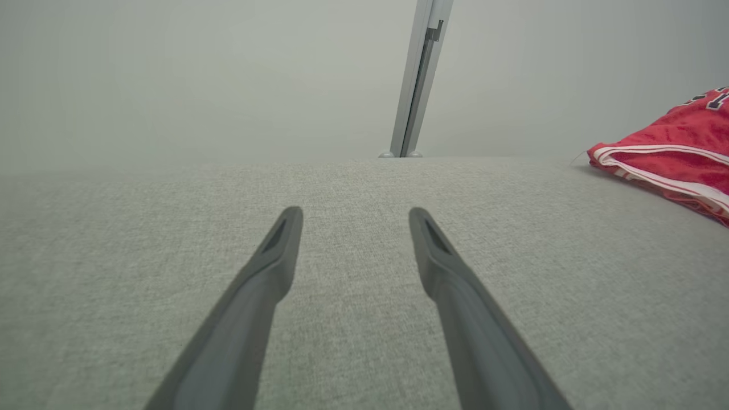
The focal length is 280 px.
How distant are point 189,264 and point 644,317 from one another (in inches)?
9.74

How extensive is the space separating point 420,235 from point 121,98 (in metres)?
0.575

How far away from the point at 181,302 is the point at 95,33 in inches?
19.75

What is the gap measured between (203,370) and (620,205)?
0.338m

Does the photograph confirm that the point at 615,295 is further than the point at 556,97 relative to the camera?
No

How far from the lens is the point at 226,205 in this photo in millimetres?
198

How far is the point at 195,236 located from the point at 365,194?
123mm

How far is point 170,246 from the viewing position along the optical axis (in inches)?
6.21

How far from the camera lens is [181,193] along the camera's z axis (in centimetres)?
20.9

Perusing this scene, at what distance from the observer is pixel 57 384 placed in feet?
0.308

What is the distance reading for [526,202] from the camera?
0.779 ft

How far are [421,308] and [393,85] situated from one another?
492mm

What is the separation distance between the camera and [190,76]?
45.4 cm

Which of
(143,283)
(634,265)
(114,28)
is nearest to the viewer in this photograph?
(143,283)

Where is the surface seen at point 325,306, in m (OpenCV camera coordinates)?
(-0.017, 0.052, 0.133)

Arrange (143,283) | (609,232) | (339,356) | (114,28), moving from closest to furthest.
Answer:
(339,356) → (143,283) → (609,232) → (114,28)

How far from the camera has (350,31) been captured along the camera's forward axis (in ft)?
1.557

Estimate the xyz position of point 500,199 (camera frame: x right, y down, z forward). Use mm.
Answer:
(119, 2, 239)

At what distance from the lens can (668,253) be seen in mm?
194

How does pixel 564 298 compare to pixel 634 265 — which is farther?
pixel 634 265

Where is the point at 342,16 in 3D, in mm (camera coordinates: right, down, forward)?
(-33, -301, 459)

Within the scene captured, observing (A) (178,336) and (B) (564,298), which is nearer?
(A) (178,336)

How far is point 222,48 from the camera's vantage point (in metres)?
0.443
